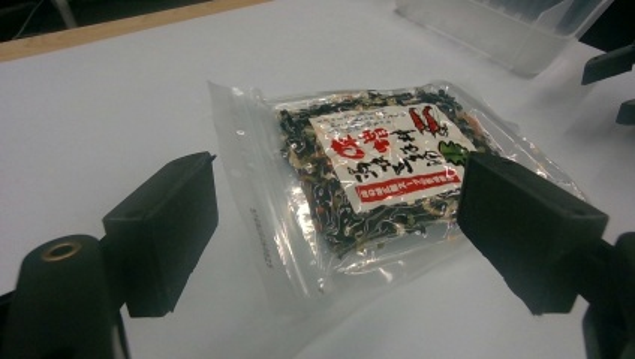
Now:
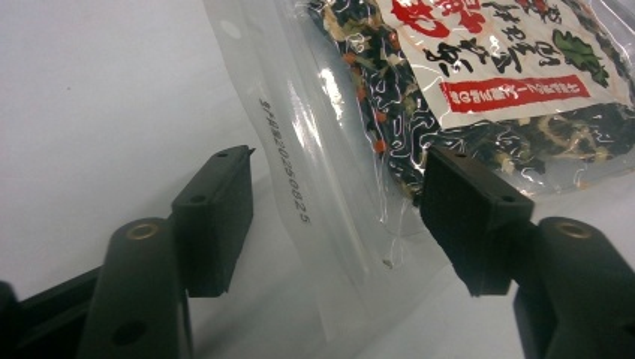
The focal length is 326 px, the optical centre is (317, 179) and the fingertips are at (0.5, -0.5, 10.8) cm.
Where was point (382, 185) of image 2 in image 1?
[319, 248]
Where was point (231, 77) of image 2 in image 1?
[233, 197]
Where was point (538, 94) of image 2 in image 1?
[421, 185]
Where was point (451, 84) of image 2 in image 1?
[363, 186]
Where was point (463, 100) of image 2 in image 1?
[370, 195]
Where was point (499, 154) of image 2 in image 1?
[394, 225]
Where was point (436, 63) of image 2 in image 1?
[354, 175]
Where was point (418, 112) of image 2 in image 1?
[342, 205]
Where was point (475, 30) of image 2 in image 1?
[382, 150]
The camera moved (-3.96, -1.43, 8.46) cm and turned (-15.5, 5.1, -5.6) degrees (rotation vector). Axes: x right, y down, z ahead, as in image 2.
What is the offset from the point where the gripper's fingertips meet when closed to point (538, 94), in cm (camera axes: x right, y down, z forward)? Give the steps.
In image 1: (421, 185)
Lens distortion: small
Without the rotation = (421, 185) rotated by (15.5, -5.1, 5.6) degrees = (395, 105)
Shift in x = 395 − 538 = -143 px
Pixels from centre = 395 − 317 = 78 px
Depth = (focal length × move right − pixels from centre × move ahead) ÷ shift = (326 × (-3.96) − 78 × 8.46) ÷ (-143) = (-1290.96 − 659.88) ÷ (-143) = -1950.84 ÷ (-143) = 13.6 cm
Right of the camera = (x − centre x) × depth ÷ focal length = (538 − 317) × 13.6 ÷ 326 = 9.2 cm
Down from the camera = (y − centre y) × depth ÷ focal length = (94 − 179) × 13.6 ÷ 326 = -3.5 cm
Offset = (right, down, depth) − fingertips = (9.2, -3.5, 13.6) − (0.5, -0.5, 10.8) = (8.7, -3.0, 2.8) cm
Between the fingers? no
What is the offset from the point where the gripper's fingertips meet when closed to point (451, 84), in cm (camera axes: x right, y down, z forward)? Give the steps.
In image 1: (363, 186)
Lens distortion: small
Without the rotation = (363, 186) rotated by (15.5, -5.1, 5.6) degrees = (338, 100)
Shift in x = 338 − 451 = -113 px
Pixels from centre = 338 − 317 = 21 px
Depth = (focal length × move right − pixels from centre × move ahead) ÷ shift = (326 × (-3.96) − 21 × 8.46) ÷ (-113) = (-1290.96 − 177.66) ÷ (-113) = -1468.62 ÷ (-113) = 13.0 cm
Right of the camera = (x − centre x) × depth ÷ focal length = (451 − 317) × 13.0 ÷ 326 = 5.3 cm
Down from the camera = (y − centre y) × depth ÷ focal length = (84 − 179) × 13.0 ÷ 326 = -3.8 cm
Offset = (right, down, depth) − fingertips = (5.3, -3.8, 13.0) − (0.5, -0.5, 10.8) = (4.8, -3.3, 2.2) cm
Between the fingers? no
